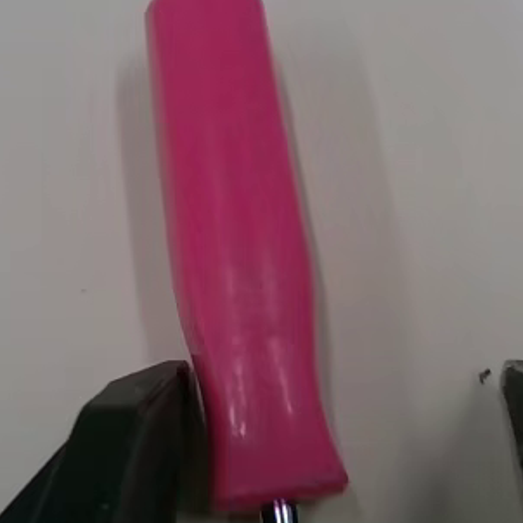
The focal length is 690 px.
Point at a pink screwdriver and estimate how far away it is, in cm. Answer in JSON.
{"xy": [236, 281], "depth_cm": 9.3}
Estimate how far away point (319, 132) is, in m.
0.12
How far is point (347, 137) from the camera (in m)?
0.12
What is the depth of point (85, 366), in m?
0.10
